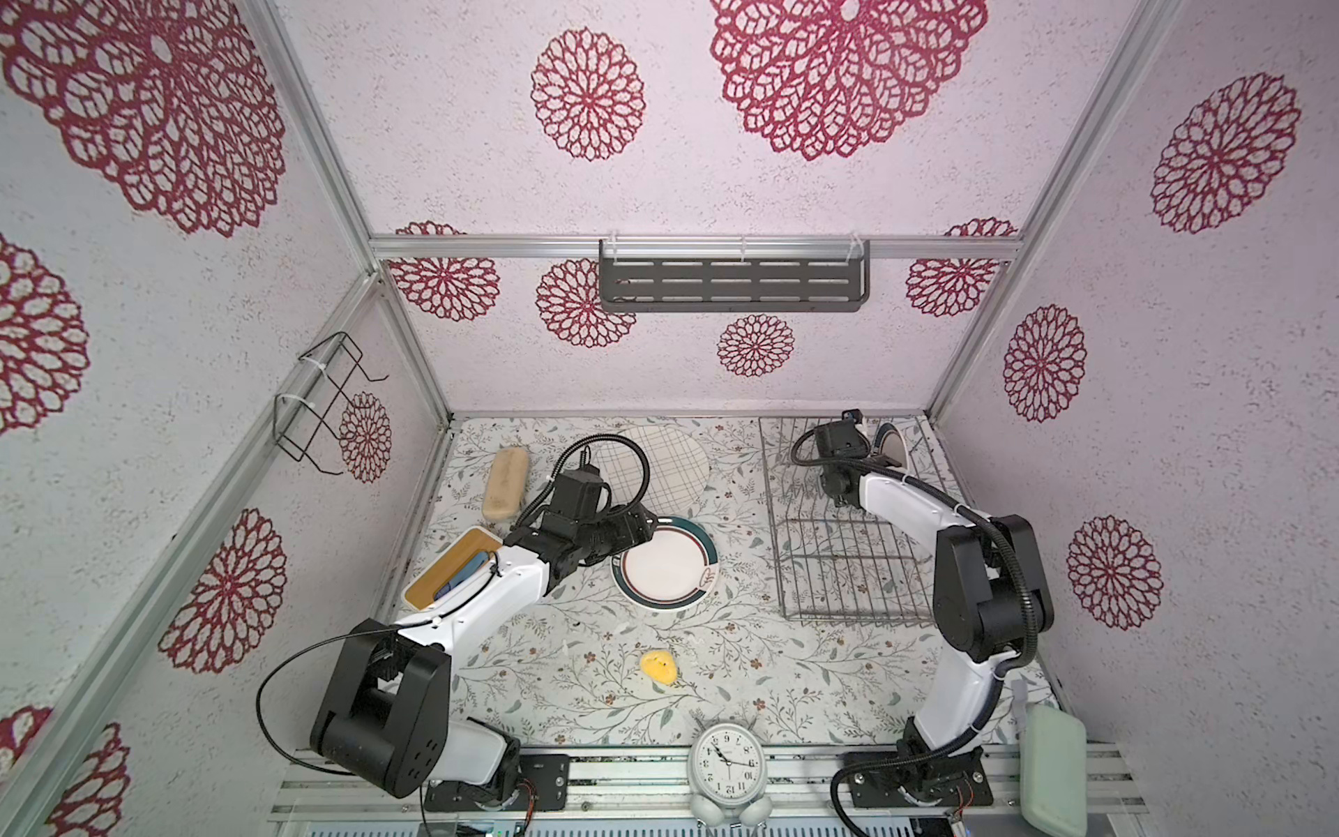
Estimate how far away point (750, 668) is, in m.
0.868
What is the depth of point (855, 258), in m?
0.946
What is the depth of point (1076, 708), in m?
0.873
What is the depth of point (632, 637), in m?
0.902
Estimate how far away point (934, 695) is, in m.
0.630
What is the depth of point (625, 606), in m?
0.933
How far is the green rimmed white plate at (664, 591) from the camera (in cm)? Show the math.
Edge pixels: (621, 591), (707, 591)
Physical size ≈ 15.5 cm
Apparent size = 707 − 621 = 86 px
Focal length ≈ 520 px
Distance = focal length × physical size ÷ apparent size = 520 × 15.5 ÷ 86 = 93.7 cm
